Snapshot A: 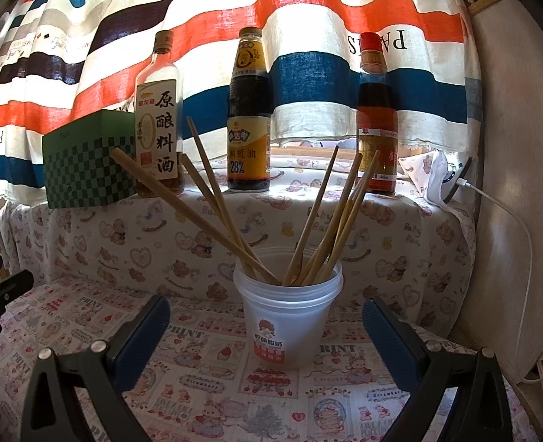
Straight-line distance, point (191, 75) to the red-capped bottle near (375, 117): 0.268 meters.
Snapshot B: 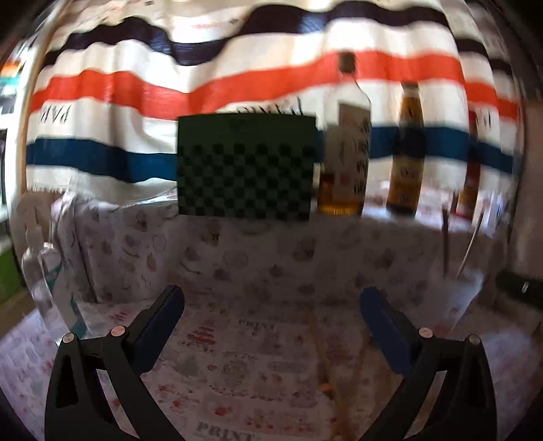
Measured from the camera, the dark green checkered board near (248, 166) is 0.237 meters away.
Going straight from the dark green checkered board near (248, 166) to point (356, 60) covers 0.264 meters.
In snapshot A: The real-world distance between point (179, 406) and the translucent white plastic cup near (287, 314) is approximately 0.128 meters.
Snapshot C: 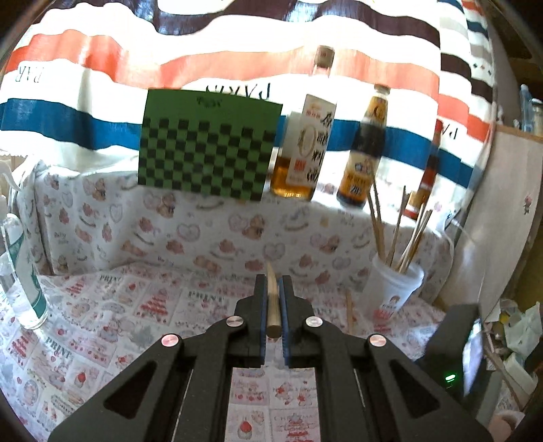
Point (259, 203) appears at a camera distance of 0.291 meters.
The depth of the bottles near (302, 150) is 0.281 meters.
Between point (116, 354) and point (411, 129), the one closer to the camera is point (116, 354).
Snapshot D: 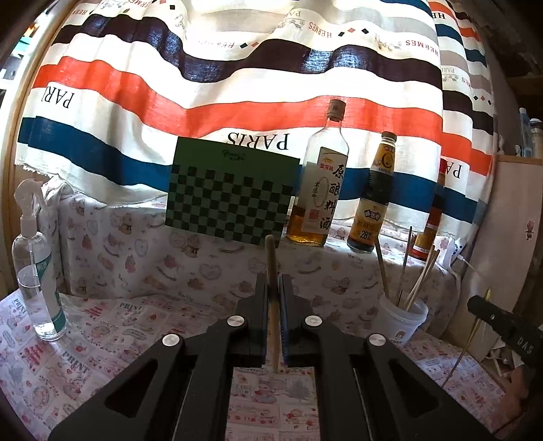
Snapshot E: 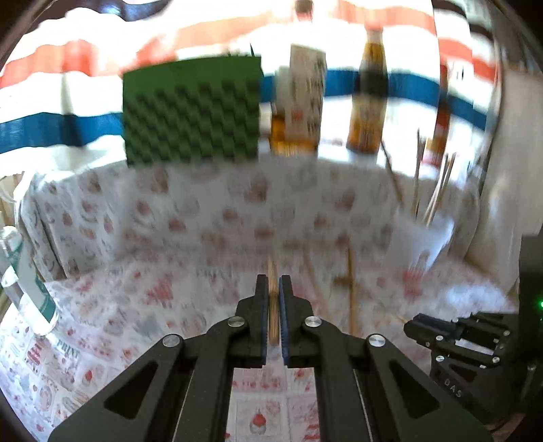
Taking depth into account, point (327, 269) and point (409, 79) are 0.331 meters apart.
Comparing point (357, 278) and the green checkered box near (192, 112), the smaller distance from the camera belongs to the green checkered box near (192, 112).
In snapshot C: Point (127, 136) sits 0.258 meters from the camera.
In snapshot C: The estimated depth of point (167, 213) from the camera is 0.274 meters.
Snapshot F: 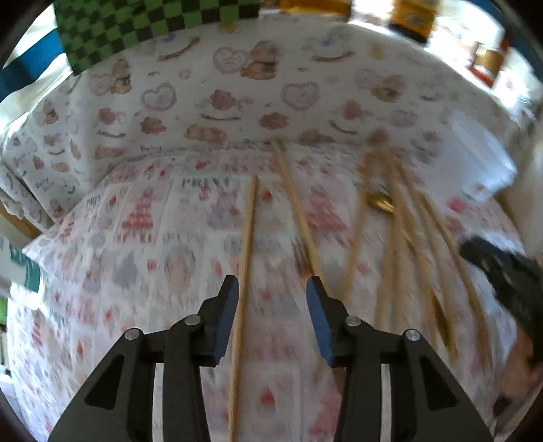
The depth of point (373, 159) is 0.217 meters.
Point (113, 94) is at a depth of 0.129 meters.
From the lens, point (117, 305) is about 0.131 meters away.
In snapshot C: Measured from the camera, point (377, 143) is 0.311 meters away.
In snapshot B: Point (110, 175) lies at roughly 0.274 meters from the camera.
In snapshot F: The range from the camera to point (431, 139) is 0.203 meters.
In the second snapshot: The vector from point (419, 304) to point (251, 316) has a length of 0.297 meters.
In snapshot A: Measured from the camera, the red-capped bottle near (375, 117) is 0.263 meters away.
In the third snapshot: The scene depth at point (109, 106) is 0.211 meters.
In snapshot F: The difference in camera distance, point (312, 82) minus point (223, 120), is -0.033 meters.
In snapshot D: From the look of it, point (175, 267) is 0.314 meters from the camera.
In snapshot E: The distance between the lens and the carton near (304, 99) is 0.231 meters.
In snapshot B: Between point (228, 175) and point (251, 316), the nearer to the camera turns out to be point (228, 175).
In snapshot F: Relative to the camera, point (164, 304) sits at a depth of 0.136 meters.
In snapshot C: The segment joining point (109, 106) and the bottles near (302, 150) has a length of 0.316 meters.
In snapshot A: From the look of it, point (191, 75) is 0.270 meters from the camera.
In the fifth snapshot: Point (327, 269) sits 0.291 meters from the camera.
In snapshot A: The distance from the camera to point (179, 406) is 0.133 meters.
